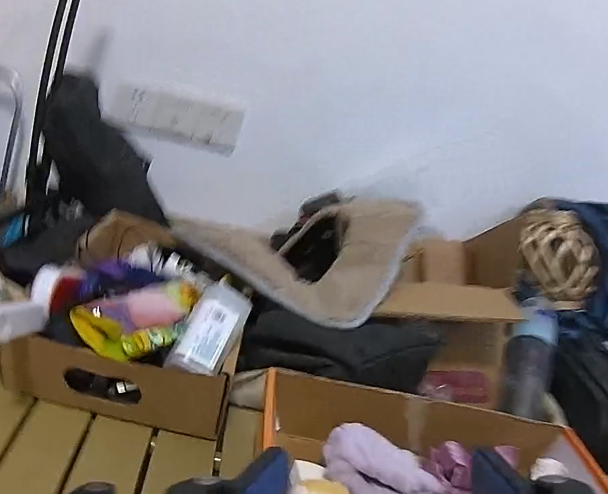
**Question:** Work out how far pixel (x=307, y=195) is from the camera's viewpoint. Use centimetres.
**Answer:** It's roughly 99.2cm from the lens.

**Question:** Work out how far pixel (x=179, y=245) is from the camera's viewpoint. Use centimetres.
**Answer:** It's roughly 66.6cm from the lens.

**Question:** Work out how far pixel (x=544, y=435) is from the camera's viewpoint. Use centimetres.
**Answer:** It's roughly 46.8cm from the lens.

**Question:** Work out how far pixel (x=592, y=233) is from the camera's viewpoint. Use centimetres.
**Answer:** It's roughly 86.4cm from the lens.

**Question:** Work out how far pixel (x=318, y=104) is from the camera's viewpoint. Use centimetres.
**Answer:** It's roughly 94.4cm from the lens.

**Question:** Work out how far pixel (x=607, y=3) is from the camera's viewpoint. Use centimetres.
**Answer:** It's roughly 87.8cm from the lens.

